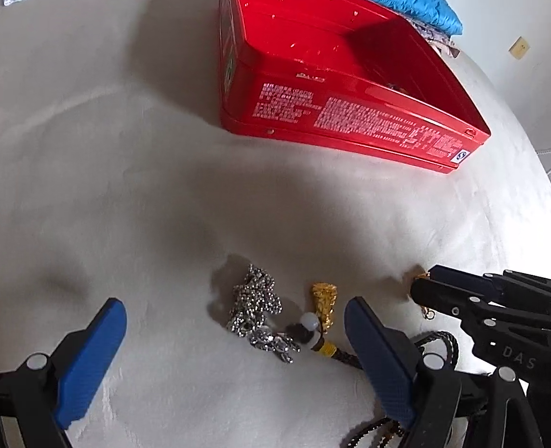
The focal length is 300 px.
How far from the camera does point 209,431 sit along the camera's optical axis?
0.374 ft

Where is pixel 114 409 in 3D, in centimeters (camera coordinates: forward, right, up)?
(10.3, -7.2, -8.8)

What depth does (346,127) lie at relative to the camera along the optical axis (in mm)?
202

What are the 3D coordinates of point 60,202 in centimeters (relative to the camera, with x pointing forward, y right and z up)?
(13.5, -12.0, 1.3)

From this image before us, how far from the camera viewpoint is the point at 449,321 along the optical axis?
0.629 ft

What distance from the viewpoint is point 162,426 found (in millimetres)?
108

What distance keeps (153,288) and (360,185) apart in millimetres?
160

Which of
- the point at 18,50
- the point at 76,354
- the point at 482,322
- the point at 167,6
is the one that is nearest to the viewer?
the point at 76,354

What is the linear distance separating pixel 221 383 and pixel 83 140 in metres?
0.17

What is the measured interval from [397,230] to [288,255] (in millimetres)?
94

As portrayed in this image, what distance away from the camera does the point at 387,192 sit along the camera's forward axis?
0.22m

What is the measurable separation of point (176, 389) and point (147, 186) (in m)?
0.11

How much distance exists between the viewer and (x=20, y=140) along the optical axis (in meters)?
0.14

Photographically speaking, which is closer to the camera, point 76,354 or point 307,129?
point 76,354

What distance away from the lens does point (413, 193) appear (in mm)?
236

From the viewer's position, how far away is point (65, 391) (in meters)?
0.06

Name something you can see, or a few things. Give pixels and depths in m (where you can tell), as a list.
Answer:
- red tin box [350,110]: 0.186 m
- silver chain [259,317]
- small gold pendant [324,309]: 0.160 m

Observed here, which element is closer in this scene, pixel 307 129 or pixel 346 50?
pixel 307 129
